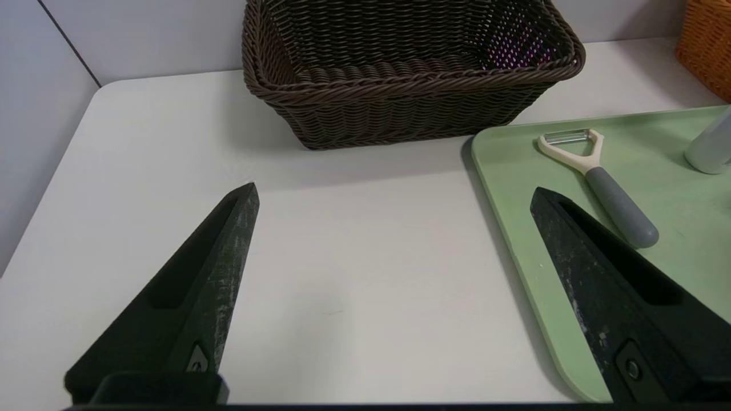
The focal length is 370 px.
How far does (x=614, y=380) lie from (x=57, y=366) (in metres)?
0.34

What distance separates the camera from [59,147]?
1.304ft

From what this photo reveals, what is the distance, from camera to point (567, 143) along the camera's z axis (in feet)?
1.27

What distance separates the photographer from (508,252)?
12.41 inches

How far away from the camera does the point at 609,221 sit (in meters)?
0.33

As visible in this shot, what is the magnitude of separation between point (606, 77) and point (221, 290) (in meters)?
0.54

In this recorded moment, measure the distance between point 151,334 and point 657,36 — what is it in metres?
0.70

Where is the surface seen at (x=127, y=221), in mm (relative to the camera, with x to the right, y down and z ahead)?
(-221, 13, 339)

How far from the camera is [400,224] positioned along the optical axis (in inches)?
13.11

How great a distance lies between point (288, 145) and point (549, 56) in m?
0.27

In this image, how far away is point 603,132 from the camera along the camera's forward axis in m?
0.40

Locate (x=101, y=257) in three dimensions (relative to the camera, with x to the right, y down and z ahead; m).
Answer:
(-0.229, 0.043, 0.317)

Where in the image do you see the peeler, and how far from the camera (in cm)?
(599, 177), 33.8 cm

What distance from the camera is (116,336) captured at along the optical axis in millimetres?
66

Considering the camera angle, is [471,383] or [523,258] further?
[523,258]

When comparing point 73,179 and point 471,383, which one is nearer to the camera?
point 471,383

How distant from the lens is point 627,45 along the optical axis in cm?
50.9
